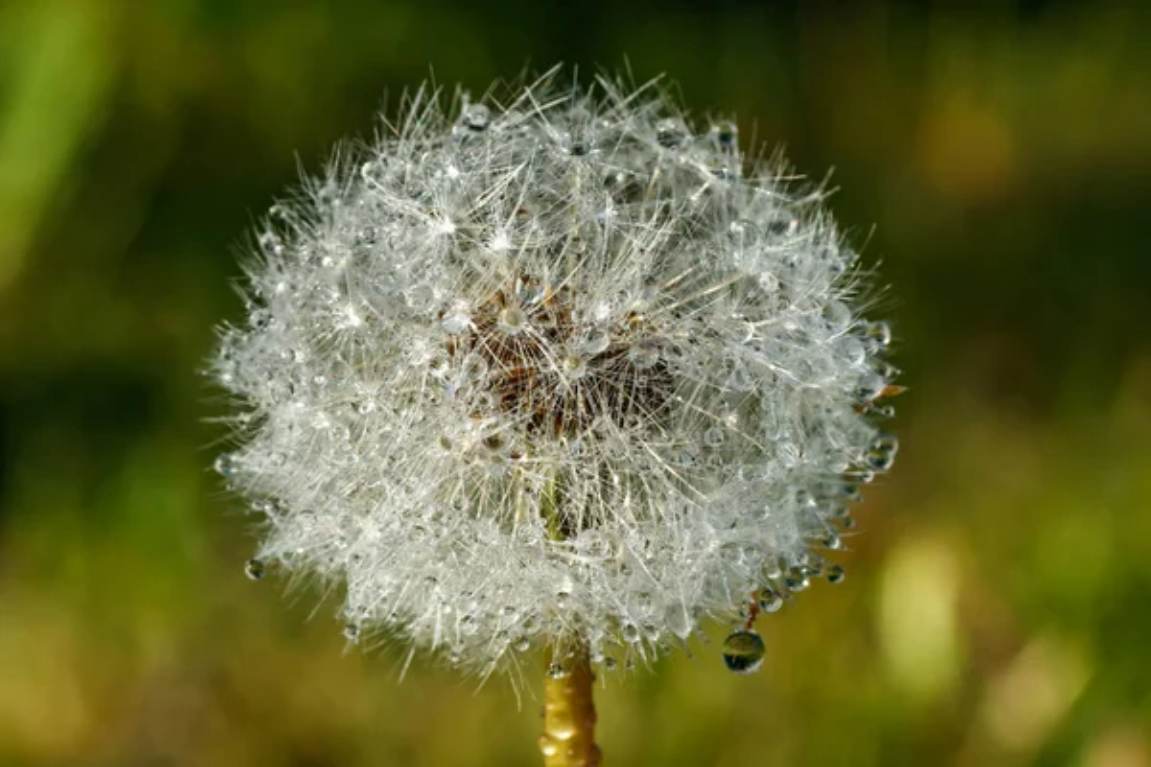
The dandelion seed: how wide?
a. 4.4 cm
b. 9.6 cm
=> a. 4.4 cm
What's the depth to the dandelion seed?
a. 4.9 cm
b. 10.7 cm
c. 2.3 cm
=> b. 10.7 cm
